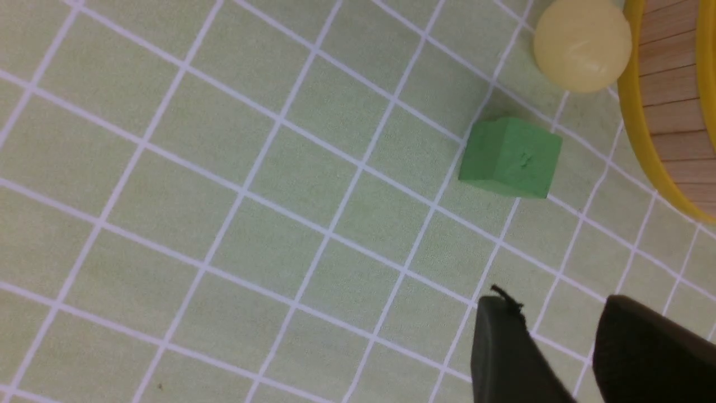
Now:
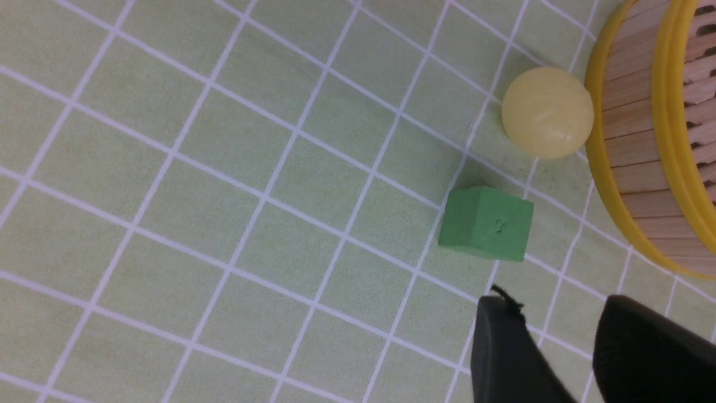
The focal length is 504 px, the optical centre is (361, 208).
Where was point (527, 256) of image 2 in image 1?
[549, 195]
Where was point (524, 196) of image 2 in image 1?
[552, 131]
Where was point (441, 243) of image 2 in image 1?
[461, 177]
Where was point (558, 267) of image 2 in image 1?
[580, 209]
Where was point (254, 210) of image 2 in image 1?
[269, 133]
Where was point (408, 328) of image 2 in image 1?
[422, 262]
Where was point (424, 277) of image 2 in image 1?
[442, 212]
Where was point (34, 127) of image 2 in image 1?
[39, 31]
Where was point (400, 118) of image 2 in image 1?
[426, 42]
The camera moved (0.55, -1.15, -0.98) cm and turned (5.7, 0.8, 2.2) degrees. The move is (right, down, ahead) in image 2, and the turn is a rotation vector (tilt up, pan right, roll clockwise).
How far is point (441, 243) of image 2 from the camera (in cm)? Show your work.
Match in image 1: (461, 177)
Lens distortion: small
Corrected for the turn = (461, 177) rotated by (-5.7, -0.8, -2.2) degrees = (453, 224)
Parallax in y = 224 − 243 = -19 px
Pixels from centre = 224 − 208 = 16 px
Depth = (focal length × move down − pixels from centre × move ahead) ÷ parallax = (504 × (-1.15) − 16 × (-0.98)) ÷ (-19) = (-579.6 − (-15.68)) ÷ (-19) = -563.92 ÷ (-19) = 29.7 cm
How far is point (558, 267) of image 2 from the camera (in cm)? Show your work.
Match in image 1: (580, 209)
Lens distortion: small
Corrected for the turn = (580, 209) rotated by (-5.7, -0.8, -2.2) degrees = (573, 251)
Parallax in y = 251 − 267 = -16 px
Pixels from centre = 251 − 208 = 43 px
Depth = (focal length × move down − pixels from centre × move ahead) ÷ parallax = (504 × (-1.15) − 43 × (-0.98)) ÷ (-16) = (-579.6 − (-42.14)) ÷ (-16) = -537.46 ÷ (-16) = 33.6 cm
